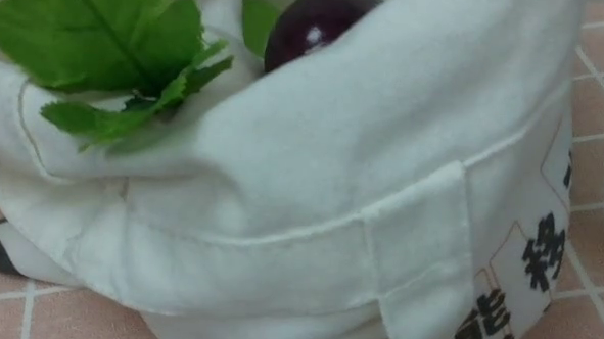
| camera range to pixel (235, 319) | 21 cm. |
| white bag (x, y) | (328, 187) |
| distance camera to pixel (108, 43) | 21 cm. |
